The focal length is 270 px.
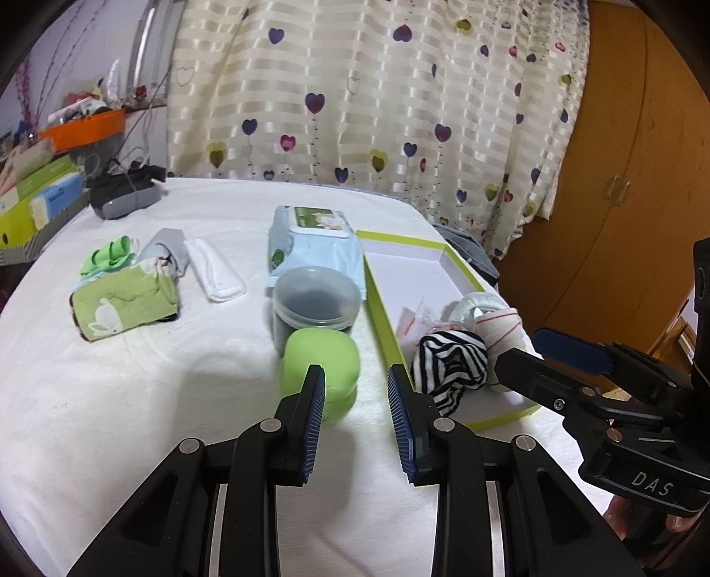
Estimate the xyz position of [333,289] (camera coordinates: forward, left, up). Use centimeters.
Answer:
(21.9, 1.7, 1.0)

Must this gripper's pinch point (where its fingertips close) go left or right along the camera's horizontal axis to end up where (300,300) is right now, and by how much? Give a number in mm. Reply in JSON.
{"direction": "left", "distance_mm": 40}

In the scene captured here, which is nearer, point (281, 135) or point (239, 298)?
point (239, 298)

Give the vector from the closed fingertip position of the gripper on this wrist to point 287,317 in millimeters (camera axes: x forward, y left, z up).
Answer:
(61, 47, 24)

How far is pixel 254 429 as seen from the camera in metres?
0.07

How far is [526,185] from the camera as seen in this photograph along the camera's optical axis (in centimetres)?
79.7

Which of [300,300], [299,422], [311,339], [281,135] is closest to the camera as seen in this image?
[299,422]

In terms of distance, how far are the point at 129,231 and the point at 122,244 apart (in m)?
0.15

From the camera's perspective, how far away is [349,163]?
2.342 ft

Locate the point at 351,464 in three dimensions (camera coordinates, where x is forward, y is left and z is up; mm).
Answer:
(168, 2, -114)

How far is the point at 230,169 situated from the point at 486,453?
77.7 centimetres

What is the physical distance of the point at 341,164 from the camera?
69.6 cm

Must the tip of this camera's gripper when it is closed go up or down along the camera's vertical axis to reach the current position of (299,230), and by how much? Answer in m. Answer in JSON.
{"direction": "up", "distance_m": 0.105}

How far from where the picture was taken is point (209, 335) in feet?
0.73

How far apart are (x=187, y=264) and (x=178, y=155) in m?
0.45

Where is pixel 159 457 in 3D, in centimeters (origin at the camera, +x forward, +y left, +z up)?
(13.0, 13.5, -10.7)

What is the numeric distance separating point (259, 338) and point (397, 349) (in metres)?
0.12

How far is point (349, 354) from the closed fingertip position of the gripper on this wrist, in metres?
0.04

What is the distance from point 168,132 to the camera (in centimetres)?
44.8

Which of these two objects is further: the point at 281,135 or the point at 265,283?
the point at 281,135

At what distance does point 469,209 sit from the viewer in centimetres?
92.4

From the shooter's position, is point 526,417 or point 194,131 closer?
point 526,417

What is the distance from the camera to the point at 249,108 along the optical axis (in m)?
0.53

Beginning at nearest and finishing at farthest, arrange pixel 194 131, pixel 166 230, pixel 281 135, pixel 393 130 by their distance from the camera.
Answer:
pixel 166 230 → pixel 194 131 → pixel 281 135 → pixel 393 130

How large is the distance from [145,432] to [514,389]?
0.774 feet

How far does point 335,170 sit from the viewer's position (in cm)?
70.8

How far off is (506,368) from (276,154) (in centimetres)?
75.5
